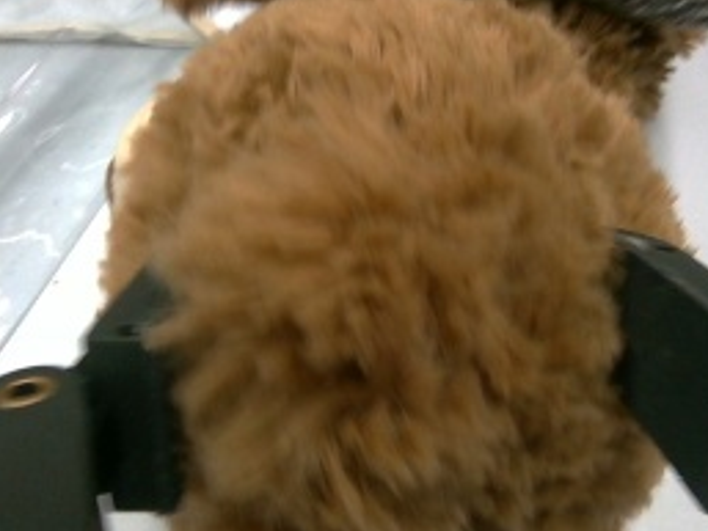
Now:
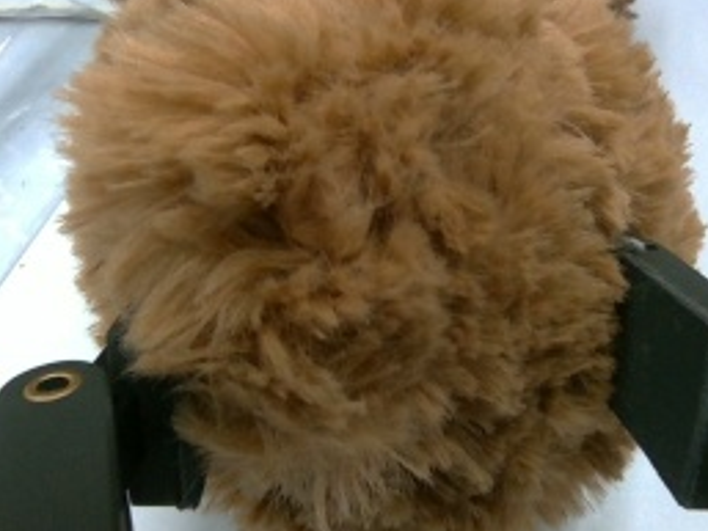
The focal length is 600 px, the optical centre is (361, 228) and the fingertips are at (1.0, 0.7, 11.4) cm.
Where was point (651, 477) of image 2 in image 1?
[670, 485]
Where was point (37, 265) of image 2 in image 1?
[69, 282]
